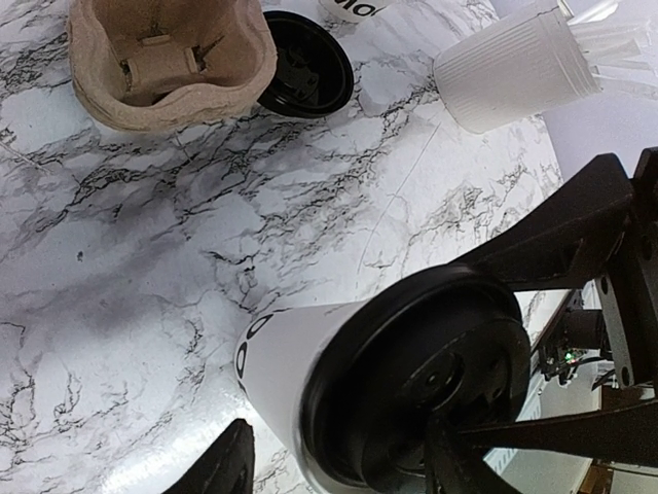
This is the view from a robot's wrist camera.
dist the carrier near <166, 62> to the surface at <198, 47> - 2 cm
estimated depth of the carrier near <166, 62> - 17 cm
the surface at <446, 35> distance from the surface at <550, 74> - 17 cm
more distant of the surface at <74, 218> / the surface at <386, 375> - the surface at <74, 218>
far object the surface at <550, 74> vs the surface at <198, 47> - the surface at <550, 74>
